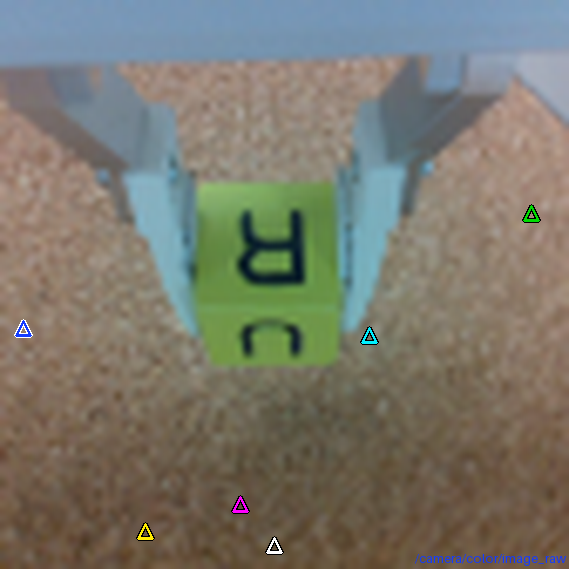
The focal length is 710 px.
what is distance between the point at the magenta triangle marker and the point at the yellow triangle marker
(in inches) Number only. 1.2
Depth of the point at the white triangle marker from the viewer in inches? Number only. 9.3
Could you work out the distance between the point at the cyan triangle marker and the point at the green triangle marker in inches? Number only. 3.6
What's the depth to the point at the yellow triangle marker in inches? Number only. 9.2
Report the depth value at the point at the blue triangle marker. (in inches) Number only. 10.2
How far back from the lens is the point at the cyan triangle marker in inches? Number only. 10.6
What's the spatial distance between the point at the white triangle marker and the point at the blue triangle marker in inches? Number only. 4.6
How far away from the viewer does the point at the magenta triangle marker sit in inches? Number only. 9.4
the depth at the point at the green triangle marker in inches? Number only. 11.8
